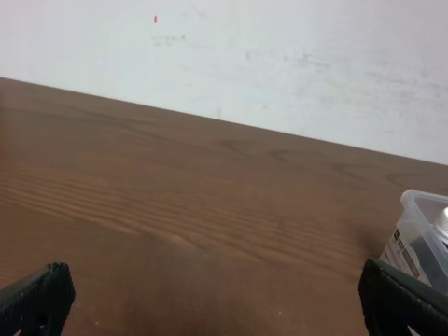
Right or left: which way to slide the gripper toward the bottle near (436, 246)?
right
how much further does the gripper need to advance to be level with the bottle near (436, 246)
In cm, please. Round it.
~11 centimeters
